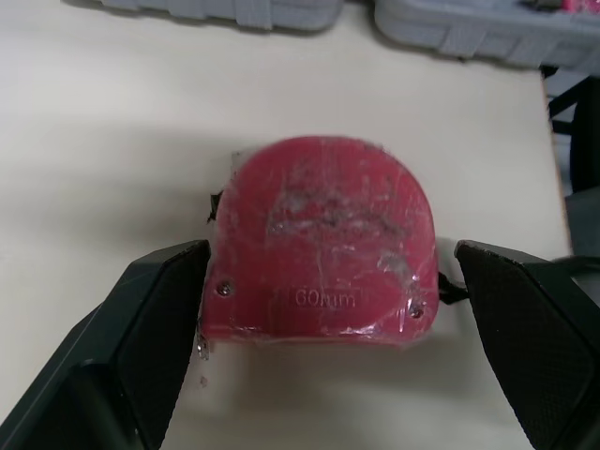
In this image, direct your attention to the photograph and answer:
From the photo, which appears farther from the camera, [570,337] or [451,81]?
[451,81]

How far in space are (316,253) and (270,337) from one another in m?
0.021

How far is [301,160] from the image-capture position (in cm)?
9.4

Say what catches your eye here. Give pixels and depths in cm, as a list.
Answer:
- red tape measure (324, 253): 8.6 cm

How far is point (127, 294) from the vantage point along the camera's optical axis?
0.068 m

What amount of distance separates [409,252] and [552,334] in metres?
0.032

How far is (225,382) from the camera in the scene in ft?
0.295

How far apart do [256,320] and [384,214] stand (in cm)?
3.9

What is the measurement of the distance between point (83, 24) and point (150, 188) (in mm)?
73

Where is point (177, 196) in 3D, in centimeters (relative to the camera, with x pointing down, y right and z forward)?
(-0.8, -3.6, 10.8)

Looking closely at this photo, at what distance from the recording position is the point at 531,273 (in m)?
0.072

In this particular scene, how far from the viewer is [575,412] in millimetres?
60

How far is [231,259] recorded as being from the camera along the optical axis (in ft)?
0.281

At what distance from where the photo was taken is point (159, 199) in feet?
0.352

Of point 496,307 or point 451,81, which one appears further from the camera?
point 451,81

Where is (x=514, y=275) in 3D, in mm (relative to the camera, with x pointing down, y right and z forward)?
(11, 44, 76)

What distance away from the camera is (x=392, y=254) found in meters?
0.087
